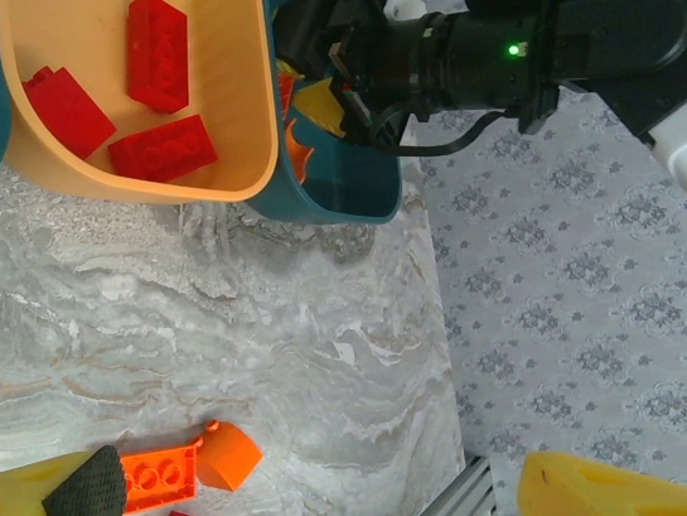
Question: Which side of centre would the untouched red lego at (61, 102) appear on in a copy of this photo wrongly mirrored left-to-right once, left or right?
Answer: Right.

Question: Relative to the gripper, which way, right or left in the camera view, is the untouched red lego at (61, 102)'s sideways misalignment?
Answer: Left.

